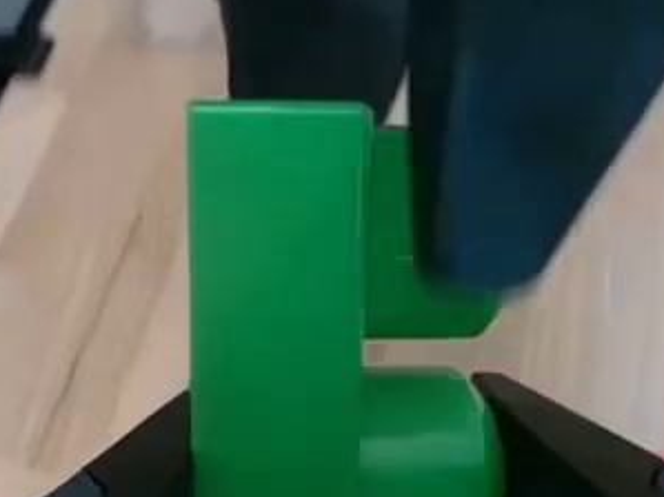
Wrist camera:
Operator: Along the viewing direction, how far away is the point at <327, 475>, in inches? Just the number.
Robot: 3.0
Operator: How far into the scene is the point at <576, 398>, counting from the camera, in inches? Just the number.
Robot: 9.1
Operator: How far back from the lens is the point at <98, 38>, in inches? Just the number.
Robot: 14.7
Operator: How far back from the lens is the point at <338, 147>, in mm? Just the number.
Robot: 72
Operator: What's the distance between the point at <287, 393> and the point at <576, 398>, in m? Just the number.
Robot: 0.178
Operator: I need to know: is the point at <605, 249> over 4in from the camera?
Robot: Yep.
